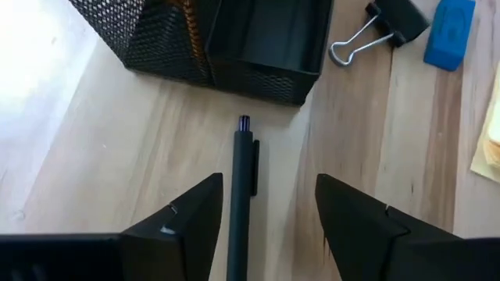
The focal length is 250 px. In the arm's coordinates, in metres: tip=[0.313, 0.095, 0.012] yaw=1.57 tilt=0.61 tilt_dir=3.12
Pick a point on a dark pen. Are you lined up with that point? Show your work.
Dark pen: pixel (240, 179)
Where the gripper would land if it went straight down: (270, 191)
Offset right in the image ≈ -0.016 m
Offset up in the image ≈ 0.006 m
Image right, in the arm's axes = (cos(yaw), sin(yaw)) = (cos(1.57), sin(1.57)) = (0.001, 1.000)
Image up, in the arm's axes = (-sin(yaw), cos(yaw)) = (-1.000, 0.001)
Move = offset right · image right + offset up · image up = -0.016 · (0.001, 1.000) + 0.006 · (-1.000, 0.001) = (-0.006, -0.016) m
New position = tip + move = (0.313, 0.095) + (-0.006, -0.016) = (0.307, 0.079) m
Length of the move = √((-0.006)² + (-0.016)²) = 0.017 m
Lined up (within 0.02 m)? 0.017 < 0.02, so yes
